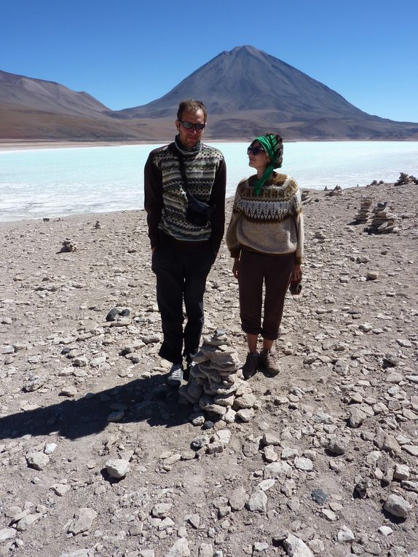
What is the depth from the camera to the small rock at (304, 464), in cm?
227.7
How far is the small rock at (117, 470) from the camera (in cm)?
224.2
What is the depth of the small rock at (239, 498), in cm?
208.8
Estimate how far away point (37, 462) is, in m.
2.352
